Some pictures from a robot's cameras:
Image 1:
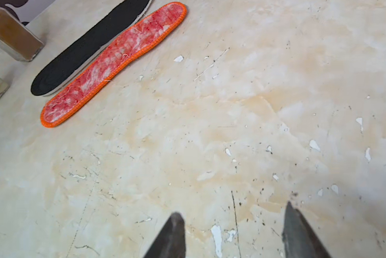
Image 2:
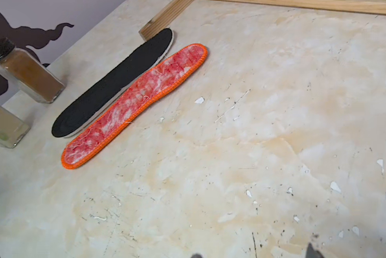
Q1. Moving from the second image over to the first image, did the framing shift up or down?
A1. down

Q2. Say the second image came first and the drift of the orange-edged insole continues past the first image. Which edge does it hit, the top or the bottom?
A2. the top

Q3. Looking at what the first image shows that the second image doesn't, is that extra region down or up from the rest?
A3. down

